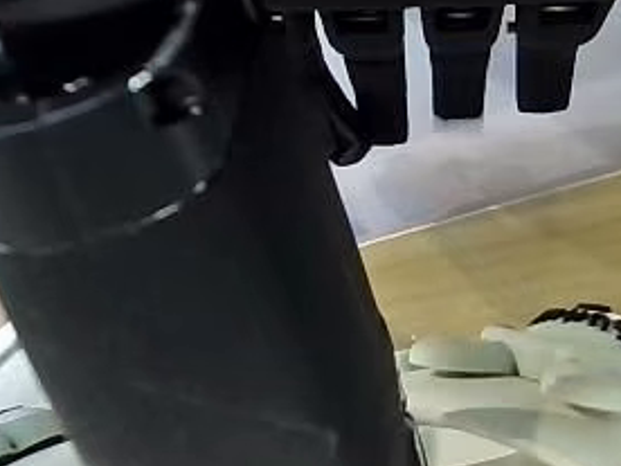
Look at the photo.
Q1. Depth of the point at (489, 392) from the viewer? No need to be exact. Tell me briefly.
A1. The z-distance from the camera to the point at (489, 392) is 11 cm.

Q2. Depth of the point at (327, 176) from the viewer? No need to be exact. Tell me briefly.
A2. The z-distance from the camera to the point at (327, 176) is 6 cm.

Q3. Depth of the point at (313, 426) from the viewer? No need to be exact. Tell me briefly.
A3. The z-distance from the camera to the point at (313, 426) is 7 cm.

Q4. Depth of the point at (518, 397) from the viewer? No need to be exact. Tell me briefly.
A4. The z-distance from the camera to the point at (518, 397) is 11 cm.

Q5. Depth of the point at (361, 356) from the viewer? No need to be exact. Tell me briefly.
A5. The z-distance from the camera to the point at (361, 356) is 7 cm.

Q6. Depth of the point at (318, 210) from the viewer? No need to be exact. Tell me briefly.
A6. The z-distance from the camera to the point at (318, 210) is 6 cm.

